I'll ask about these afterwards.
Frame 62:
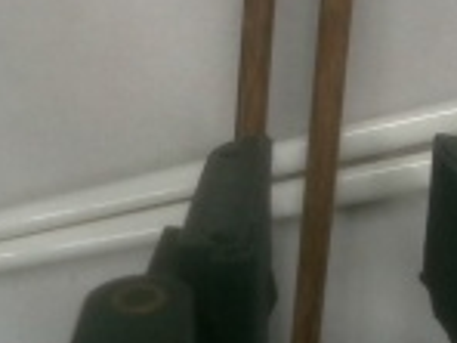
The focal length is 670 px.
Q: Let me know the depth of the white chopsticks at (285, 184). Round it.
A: about 14 centimetres
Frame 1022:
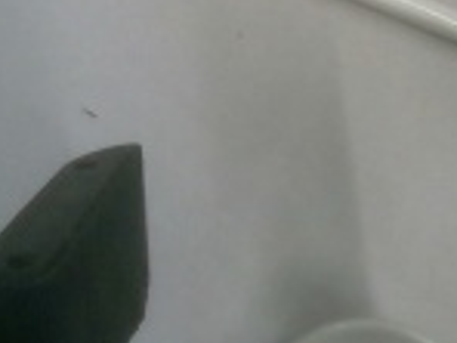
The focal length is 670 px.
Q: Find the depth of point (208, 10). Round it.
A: about 15 centimetres
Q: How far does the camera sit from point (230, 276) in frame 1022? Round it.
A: about 15 centimetres
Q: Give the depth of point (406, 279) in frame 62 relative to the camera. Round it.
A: about 13 centimetres
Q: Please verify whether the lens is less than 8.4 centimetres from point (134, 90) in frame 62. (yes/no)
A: no
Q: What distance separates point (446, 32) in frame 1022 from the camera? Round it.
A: about 16 centimetres
